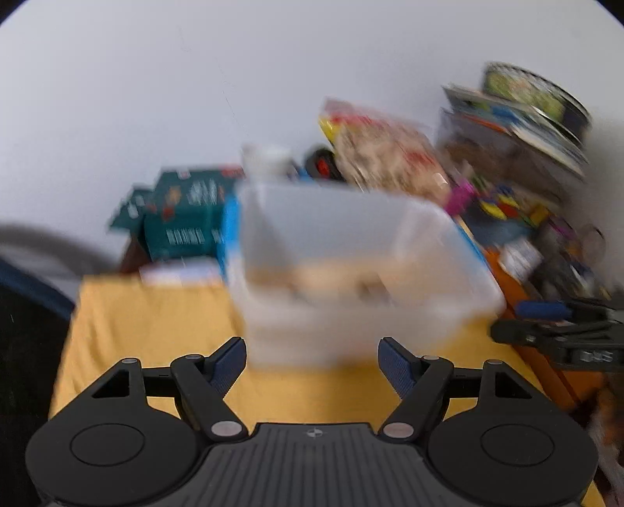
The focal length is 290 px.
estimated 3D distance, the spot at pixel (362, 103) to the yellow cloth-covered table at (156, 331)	57.6 centimeters
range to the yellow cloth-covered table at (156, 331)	29.6 centimeters
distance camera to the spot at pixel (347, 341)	27.8 centimeters
